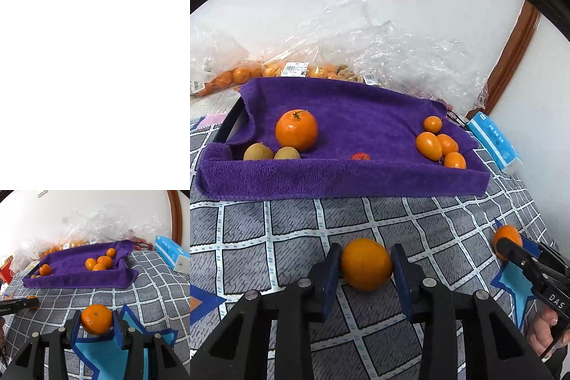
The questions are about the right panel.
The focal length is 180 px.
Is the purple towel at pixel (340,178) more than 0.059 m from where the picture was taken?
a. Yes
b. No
a
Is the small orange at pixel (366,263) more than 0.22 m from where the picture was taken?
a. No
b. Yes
a
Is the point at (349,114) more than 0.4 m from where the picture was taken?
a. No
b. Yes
a
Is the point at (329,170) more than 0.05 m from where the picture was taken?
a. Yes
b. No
a
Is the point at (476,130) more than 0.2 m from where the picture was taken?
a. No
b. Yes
b
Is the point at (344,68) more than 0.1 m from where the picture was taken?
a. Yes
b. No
a
